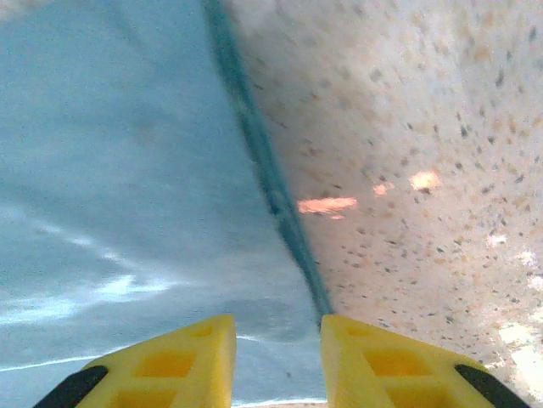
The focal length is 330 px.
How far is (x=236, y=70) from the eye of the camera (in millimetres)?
104

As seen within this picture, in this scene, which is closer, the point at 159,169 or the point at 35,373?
the point at 159,169

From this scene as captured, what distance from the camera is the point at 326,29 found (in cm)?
9.6

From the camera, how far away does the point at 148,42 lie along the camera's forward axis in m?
0.102

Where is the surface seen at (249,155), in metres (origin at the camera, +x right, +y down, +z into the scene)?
(-0.008, -0.018, 0.117)

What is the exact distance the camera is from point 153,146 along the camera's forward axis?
0.118 metres

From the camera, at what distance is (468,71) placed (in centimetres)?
9.8

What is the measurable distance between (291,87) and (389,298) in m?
0.096

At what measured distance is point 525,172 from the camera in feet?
0.363

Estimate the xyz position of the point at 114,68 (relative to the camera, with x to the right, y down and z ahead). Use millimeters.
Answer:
(-51, -45, 107)

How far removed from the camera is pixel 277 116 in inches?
4.31

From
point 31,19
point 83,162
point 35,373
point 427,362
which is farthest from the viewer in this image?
point 35,373

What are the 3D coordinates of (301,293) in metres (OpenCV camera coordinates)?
(0.013, 0.037, 0.145)

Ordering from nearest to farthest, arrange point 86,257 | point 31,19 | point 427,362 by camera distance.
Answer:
point 427,362
point 31,19
point 86,257

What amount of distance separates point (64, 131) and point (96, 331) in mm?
106

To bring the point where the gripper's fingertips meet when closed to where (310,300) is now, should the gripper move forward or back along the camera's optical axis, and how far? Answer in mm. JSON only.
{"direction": "forward", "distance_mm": 53}

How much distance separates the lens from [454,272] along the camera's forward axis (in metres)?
0.133

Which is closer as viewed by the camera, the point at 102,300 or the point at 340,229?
the point at 340,229

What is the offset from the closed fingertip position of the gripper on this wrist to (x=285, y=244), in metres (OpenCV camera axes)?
(0.004, -0.020, 0.040)

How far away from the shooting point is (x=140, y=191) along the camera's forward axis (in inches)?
5.02

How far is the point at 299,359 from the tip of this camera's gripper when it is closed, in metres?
0.085

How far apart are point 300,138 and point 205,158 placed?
3.5cm

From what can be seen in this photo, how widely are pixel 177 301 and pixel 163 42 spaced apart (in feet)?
0.354

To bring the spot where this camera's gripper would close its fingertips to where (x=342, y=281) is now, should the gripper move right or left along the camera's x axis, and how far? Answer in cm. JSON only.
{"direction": "right", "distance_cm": 2.8}

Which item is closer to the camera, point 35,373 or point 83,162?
point 83,162

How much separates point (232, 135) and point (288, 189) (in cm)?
2.7

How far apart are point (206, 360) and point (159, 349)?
0.012 m
